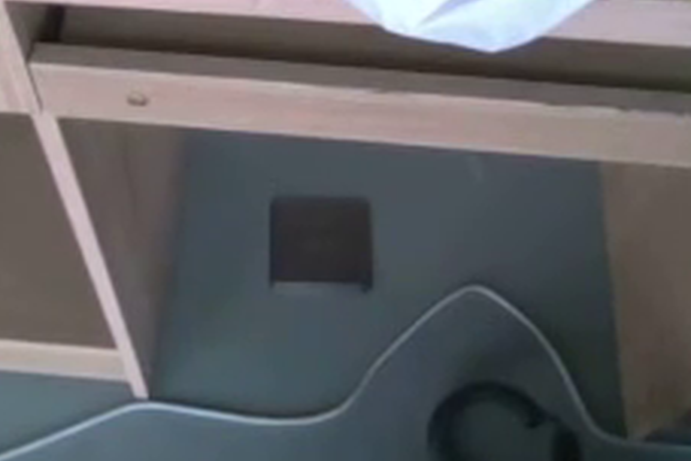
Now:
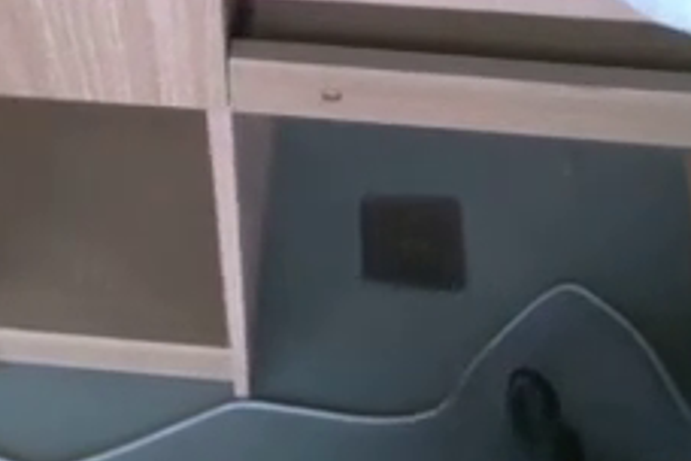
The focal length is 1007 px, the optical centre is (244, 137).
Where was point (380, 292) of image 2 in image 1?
[287, 294]
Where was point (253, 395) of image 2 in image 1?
[152, 396]
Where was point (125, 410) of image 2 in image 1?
[20, 411]
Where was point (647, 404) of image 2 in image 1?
[545, 407]
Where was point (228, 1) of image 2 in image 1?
[14, 6]
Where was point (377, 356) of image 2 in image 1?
[278, 358]
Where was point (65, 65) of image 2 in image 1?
out of view
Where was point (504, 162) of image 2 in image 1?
[416, 163]
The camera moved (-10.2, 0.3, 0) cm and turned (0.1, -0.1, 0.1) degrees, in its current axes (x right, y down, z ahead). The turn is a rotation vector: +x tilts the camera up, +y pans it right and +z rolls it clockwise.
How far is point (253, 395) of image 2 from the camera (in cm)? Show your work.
Same point in image 1: (152, 396)
Lens distortion: small
With the camera's turn undone = (152, 396) rotated by (-0.1, 0.1, -0.1) degrees = (154, 398)
Disparity in x = 154 - 253 = -99 px
Pixels from centre = 154 - 244 = -90 px
Depth = (focal length * move right - pixels from centre * move ahead) / disparity = (1007 * (-10.2) - (-90) * 0) / (-99) = (-10271.4 - 0) / (-99) = -10271.4 / (-99) = 103.8 cm
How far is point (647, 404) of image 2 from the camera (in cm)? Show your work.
Same point in image 1: (545, 407)
Lens distortion: small
With the camera's turn undone = (545, 407) rotated by (-0.1, 0.1, -0.1) degrees = (548, 408)
Disparity in x = 548 - 647 = -99 px
Pixels from centre = 548 - 244 = 304 px
Depth = (focal length * move right - pixels from centre * move ahead) / disparity = (1007 * (-10.2) - 304 * 0) / (-99) = (-10271.4 - 0) / (-99) = -10271.4 / (-99) = 103.8 cm
